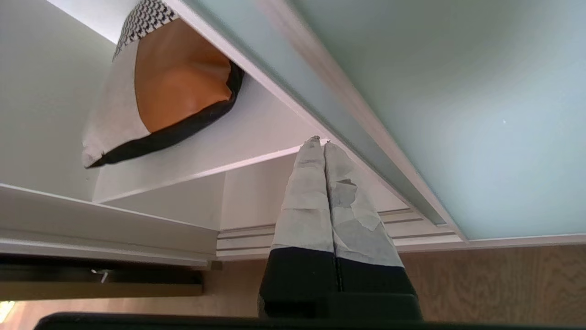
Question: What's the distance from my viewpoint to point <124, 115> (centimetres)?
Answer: approximately 53.2 centimetres

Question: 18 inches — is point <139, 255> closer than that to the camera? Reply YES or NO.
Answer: NO

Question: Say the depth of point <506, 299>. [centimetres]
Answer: approximately 69.7 centimetres

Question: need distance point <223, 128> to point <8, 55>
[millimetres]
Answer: approximately 546 millimetres

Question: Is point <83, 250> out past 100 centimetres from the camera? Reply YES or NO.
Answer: NO

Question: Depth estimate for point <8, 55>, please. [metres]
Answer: approximately 0.642 metres

